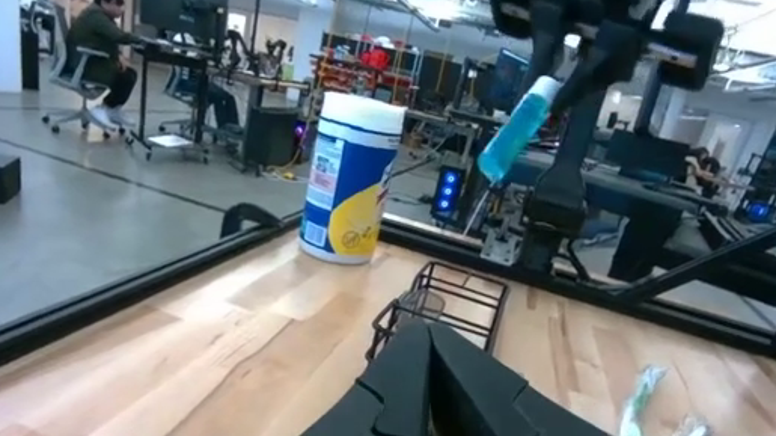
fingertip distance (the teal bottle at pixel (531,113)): 32 centimeters
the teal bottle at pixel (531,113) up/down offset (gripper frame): 3 centimeters up
